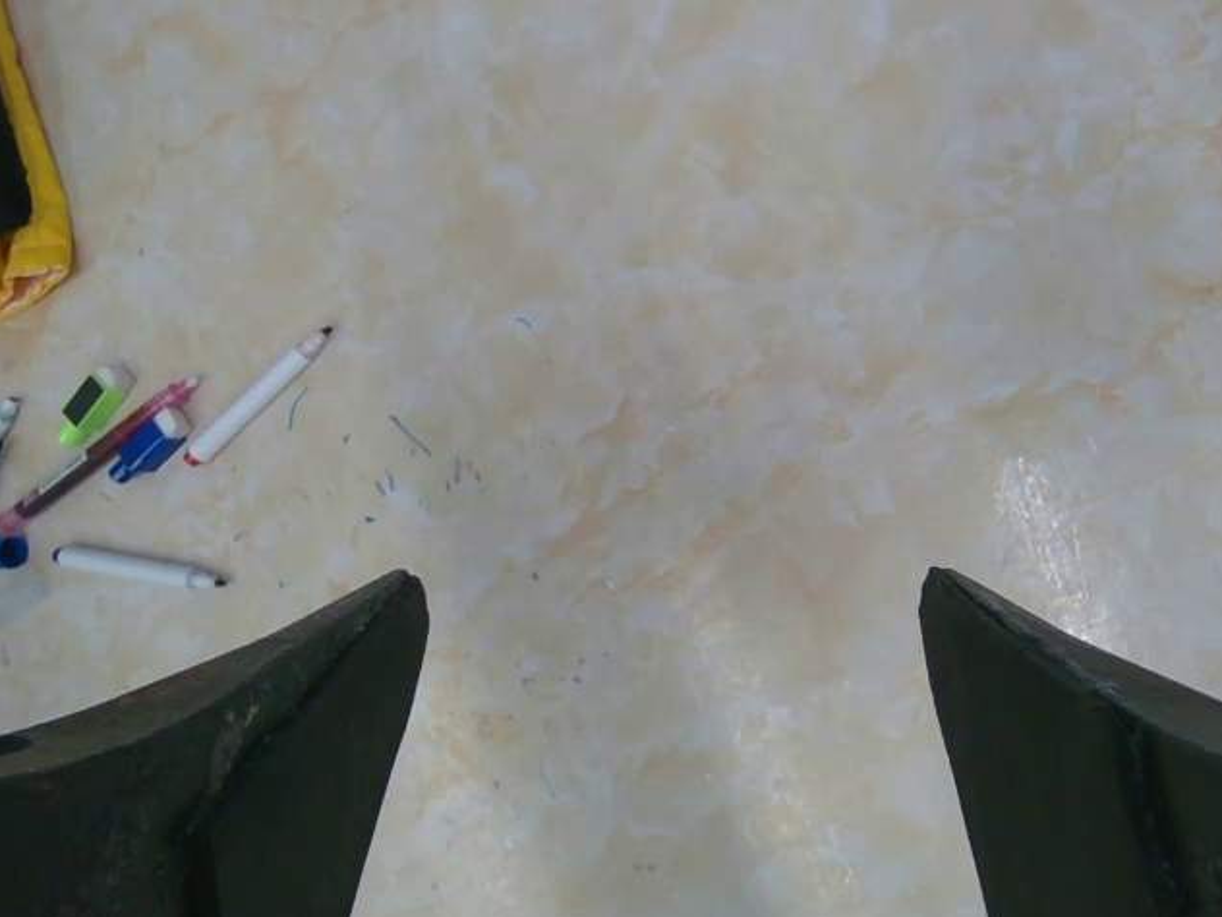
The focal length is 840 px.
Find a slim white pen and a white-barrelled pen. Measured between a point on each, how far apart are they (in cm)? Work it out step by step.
Slim white pen: at (246, 407), depth ≈ 34.9 cm
White-barrelled pen: at (76, 556), depth ≈ 36.5 cm
Difference across the image ≈ 10.7 cm
Depth difference = 36.5 − 34.9 = 1.6 cm
Straight-line distance = √(difference across the image² + depth difference²) = √(10.7² + 1.6²) = 10.8 cm
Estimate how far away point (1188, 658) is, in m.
0.280
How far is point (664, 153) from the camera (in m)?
0.323
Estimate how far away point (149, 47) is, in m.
0.373
